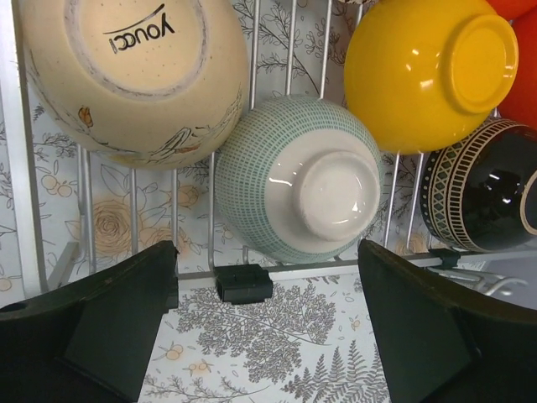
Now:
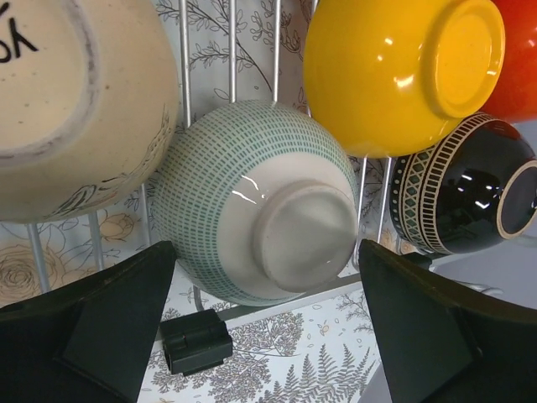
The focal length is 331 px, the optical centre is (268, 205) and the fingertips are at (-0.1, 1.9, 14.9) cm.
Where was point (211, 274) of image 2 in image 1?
[257, 222]
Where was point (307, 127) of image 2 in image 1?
[342, 113]
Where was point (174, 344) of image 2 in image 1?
[226, 279]
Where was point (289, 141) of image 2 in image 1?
[327, 120]
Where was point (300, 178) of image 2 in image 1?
[334, 147]
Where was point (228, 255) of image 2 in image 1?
[273, 204]
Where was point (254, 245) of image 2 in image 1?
[294, 194]
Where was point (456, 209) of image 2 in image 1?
[485, 208]
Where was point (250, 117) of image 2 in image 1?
[298, 104]
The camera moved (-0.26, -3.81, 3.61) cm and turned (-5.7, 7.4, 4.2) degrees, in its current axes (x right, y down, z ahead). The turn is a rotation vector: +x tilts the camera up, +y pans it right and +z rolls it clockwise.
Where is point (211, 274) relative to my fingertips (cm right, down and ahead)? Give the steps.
Match in image 1: (257, 222)
Lens distortion: small
Corrected for the turn = (257, 222) rotated by (5.7, -7.4, -4.2) degrees = (214, 191)
Parallax in y = 191 − 274 = -83 px
Pixels from centre = 191 − 205 = -14 px
Depth = (focal length × move down − pixels from centre × move ahead) / parallax = (331 × (-3.81) − (-14) × 3.61) / (-83) = (-1261.11 − (-50.54)) / (-83) = -1210.57 / (-83) = 14.6 cm
Right of the camera = (x − centre x) × depth / focal length = (211 − 268) × 14.6 / 331 = -2.5 cm
Down from the camera = (y − centre y) × depth / focal length = (274 − 205) × 14.6 / 331 = 3.0 cm
Offset = (right, down, depth) − fingertips = (-2.5, 3.0, 14.6) − (-0.1, 1.9, 14.9) = (-2.4, 1.1, -0.3) cm
Between the fingers? maybe
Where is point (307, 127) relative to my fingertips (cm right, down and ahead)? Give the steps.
Match in image 1: (342, 113)
Lens distortion: small
Corrected for the turn = (342, 113) rotated by (5.7, -7.4, -4.2) degrees = (292, 75)
Parallax in y = 75 − 127 = -52 px
Pixels from centre = 75 − 205 = -130 px
Depth = (focal length × move down − pixels from centre × move ahead) / parallax = (331 × (-3.81) − (-130) × 3.61) / (-52) = (-1261.11 − (-469.3)) / (-52) = -791.81 / (-52) = 15.2 cm
Right of the camera = (x − centre x) × depth / focal length = (307 − 268) × 15.2 / 331 = 1.8 cm
Down from the camera = (y − centre y) × depth / focal length = (127 − 205) × 15.2 / 331 = -3.6 cm
Offset = (right, down, depth) − fingertips = (1.8, -3.6, 15.2) − (-0.1, 1.9, 14.9) = (1.9, -5.5, 0.3) cm
Between the fingers? no
